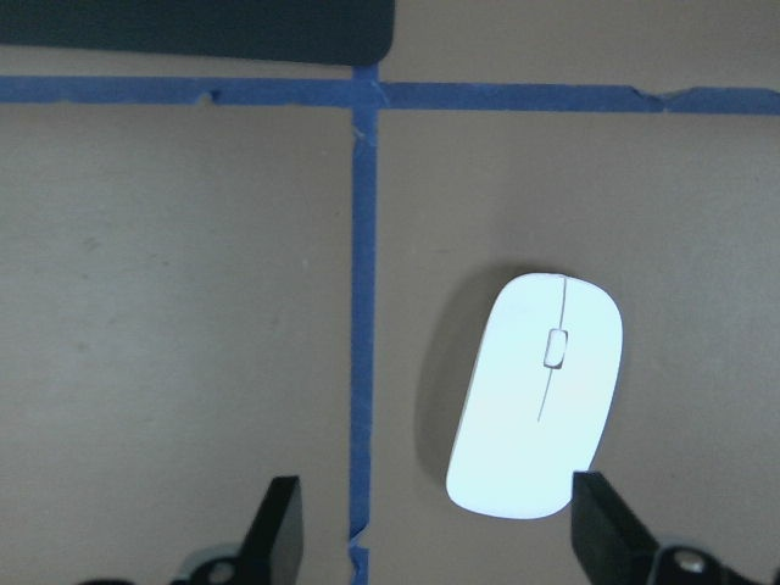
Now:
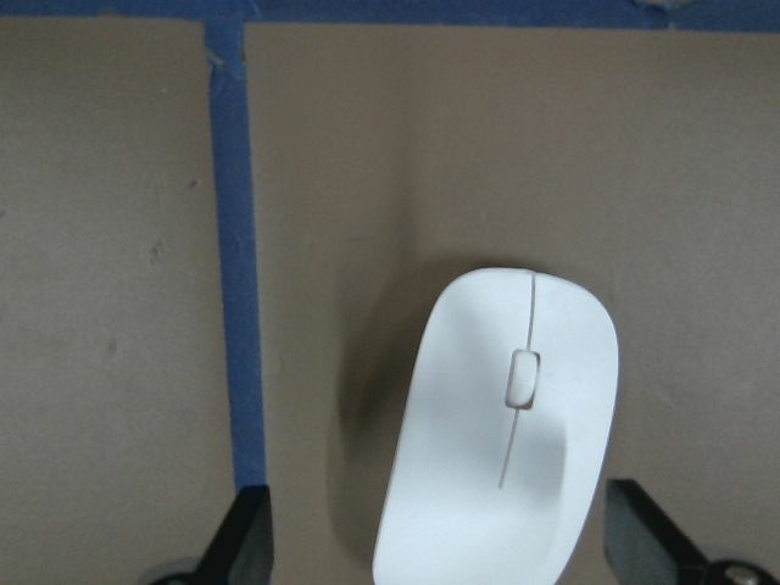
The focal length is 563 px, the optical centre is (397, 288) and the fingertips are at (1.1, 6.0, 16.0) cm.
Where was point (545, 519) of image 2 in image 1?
[567, 449]
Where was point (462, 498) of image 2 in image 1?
[512, 431]
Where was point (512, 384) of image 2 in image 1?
[548, 352]
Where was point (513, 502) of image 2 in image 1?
[547, 433]
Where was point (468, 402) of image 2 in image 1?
[519, 364]
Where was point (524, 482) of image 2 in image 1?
[555, 419]
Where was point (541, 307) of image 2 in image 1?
[570, 301]
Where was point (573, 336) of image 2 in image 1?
[591, 321]
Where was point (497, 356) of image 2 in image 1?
[539, 332]
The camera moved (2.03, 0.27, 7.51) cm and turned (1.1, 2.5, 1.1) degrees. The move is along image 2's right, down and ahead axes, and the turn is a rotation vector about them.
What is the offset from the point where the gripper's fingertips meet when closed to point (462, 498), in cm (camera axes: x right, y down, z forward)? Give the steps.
Same point in image 1: (512, 431)
Lens distortion: small
Without the rotation = (512, 431) rotated by (-1.1, -2.5, -1.1) degrees = (490, 439)
Parallax in y = 439 - 498 = -59 px
Pixels from centre = 439 - 288 = 151 px
Depth = (focal length * move down - pixels from centre * move ahead) / parallax = (563 * 0.27 - 151 * 7.51) / (-59) = (152.01 - 1134.01) / (-59) = -982 / (-59) = 16.6 cm
Right of the camera = (x - centre x) * depth / focal length = (462 - 397) * 16.6 / 563 = 1.9 cm
Down from the camera = (y - centre y) * depth / focal length = (498 - 288) * 16.6 / 563 = 6.2 cm
Offset = (right, down, depth) - fingertips = (1.9, 6.2, 16.6) - (1.1, 6.0, 16.0) = (0.8, 0.2, 0.6) cm
Would closing now pinch that exact spot? maybe
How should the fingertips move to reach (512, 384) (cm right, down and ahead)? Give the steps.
Same point in image 1: (548, 352)
Lens distortion: small
Without the rotation = (548, 352) rotated by (-1.1, -2.5, -1.1) degrees = (524, 360)
Parallax in y = 360 - 384 = -24 px
Pixels from centre = 360 - 288 = 72 px
Depth = (focal length * move down - pixels from centre * move ahead) / parallax = (563 * 0.27 - 72 * 7.51) / (-24) = (152.01 - 540.72) / (-24) = -388.71 / (-24) = 16.2 cm
Right of the camera = (x - centre x) * depth / focal length = (512 - 397) * 16.2 / 563 = 3.3 cm
Down from the camera = (y - centre y) * depth / focal length = (384 - 288) * 16.2 / 563 = 2.8 cm
Offset = (right, down, depth) - fingertips = (3.3, 2.8, 16.2) - (1.1, 6.0, 16.0) = (2.2, -3.2, 0.2) cm
Would closing now pinch that exact spot? no
